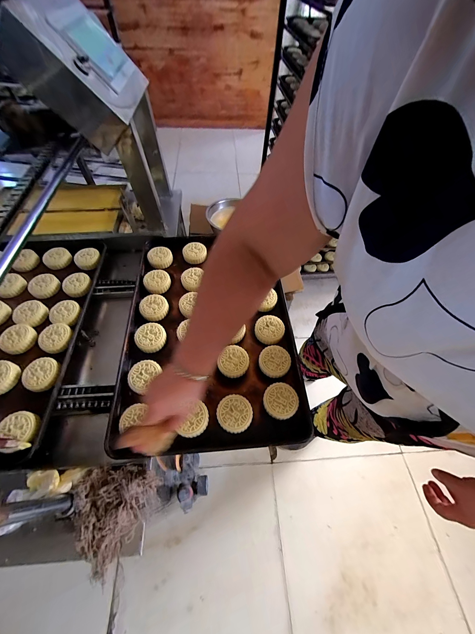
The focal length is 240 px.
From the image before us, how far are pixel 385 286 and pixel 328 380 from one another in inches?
35.03

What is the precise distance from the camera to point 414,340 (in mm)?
220

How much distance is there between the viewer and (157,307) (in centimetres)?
61.4

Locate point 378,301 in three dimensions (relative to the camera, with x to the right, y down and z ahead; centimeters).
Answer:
(13.9, -1.5, 23.4)

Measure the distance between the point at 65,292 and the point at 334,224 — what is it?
712 millimetres

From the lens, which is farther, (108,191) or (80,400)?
(108,191)

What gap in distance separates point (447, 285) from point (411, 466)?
1227mm

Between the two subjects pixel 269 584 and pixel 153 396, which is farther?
pixel 269 584

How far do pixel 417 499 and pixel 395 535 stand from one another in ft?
0.549

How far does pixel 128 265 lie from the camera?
77.1 centimetres

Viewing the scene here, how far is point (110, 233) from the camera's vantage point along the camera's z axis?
74.7cm

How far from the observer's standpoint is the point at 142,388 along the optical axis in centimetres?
50.7

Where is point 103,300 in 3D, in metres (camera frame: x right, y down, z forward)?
(-0.381, -0.046, 0.677)

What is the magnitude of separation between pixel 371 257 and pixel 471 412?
0.545ft

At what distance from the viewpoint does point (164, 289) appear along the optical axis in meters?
0.662

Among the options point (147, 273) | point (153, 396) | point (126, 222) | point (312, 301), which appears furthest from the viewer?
point (312, 301)

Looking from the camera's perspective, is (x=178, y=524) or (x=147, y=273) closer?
(x=147, y=273)

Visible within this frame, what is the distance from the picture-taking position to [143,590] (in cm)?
80.6

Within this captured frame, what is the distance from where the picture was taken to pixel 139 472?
0.455 m

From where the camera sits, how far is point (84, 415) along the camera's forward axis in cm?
52.6

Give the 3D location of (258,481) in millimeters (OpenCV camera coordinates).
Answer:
(89, 682, 986)

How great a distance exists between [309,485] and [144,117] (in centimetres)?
147.5

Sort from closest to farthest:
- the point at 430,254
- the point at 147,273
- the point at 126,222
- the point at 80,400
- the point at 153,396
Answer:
the point at 430,254, the point at 153,396, the point at 80,400, the point at 147,273, the point at 126,222
